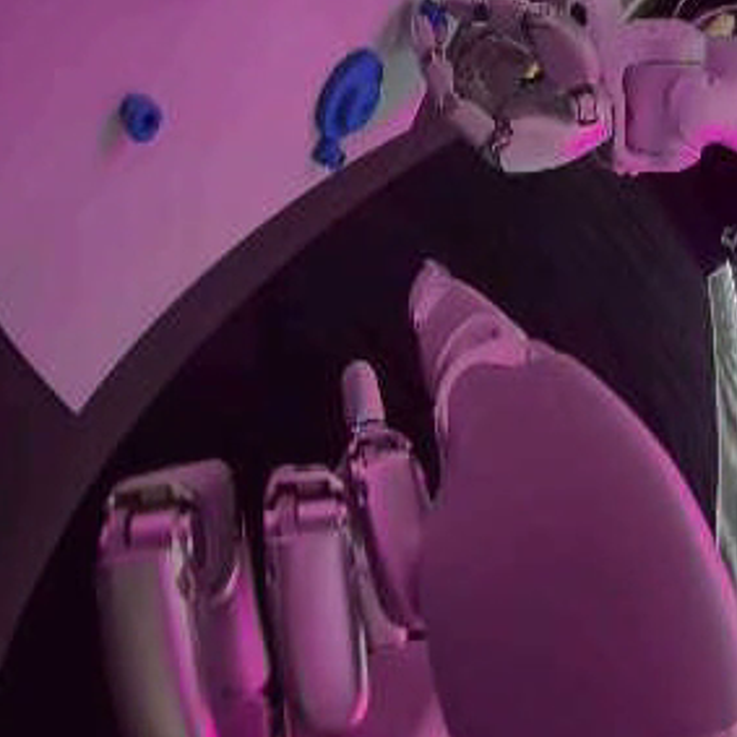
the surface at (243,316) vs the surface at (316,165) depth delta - 0.065 m.
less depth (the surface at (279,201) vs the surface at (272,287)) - The surface at (279,201).
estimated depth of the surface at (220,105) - 0.167 m.
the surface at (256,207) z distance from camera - 0.264 m.
